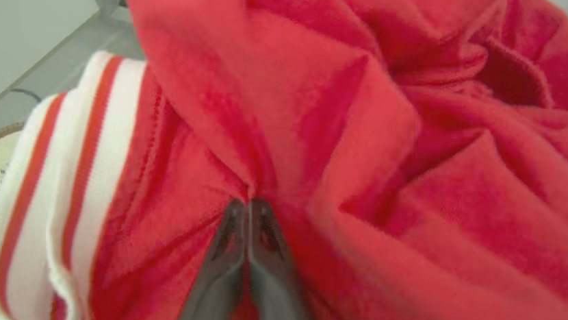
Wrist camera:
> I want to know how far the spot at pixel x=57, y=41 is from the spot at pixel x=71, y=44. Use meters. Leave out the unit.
0.036
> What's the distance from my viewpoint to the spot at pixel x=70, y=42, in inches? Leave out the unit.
27.6
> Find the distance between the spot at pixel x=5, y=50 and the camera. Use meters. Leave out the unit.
0.566
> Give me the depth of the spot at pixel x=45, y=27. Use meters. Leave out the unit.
0.626
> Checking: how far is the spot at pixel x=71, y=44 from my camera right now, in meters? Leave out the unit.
0.695
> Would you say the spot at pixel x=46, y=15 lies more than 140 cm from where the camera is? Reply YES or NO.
NO
